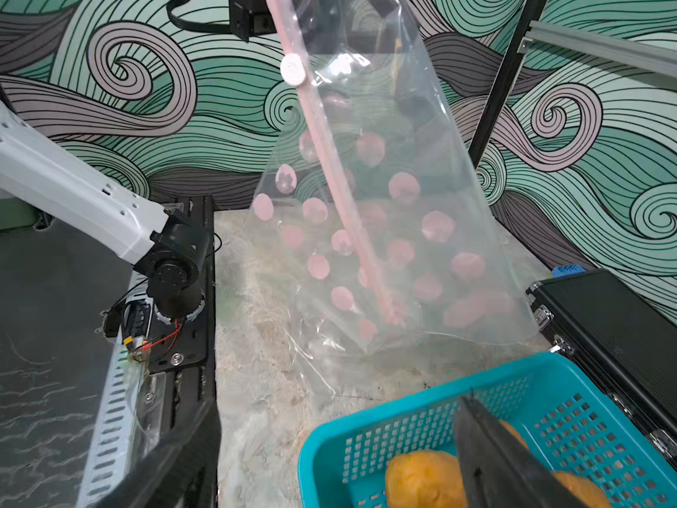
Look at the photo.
The z-distance from the camera to the spot at pixel x=483, y=176 is 0.87 meters.
distance from the spot at pixel x=475, y=393 to the spot at pixel x=169, y=379 is roughly 0.39 meters
When the spot at pixel x=22, y=71 and the spot at pixel x=475, y=393 are compared by distance to the camera, the closer is the spot at pixel x=475, y=393.
The camera is separated from the spot at pixel x=107, y=387 by 0.38 meters.
The camera is separated from the spot at pixel x=169, y=379 by 0.40 meters.
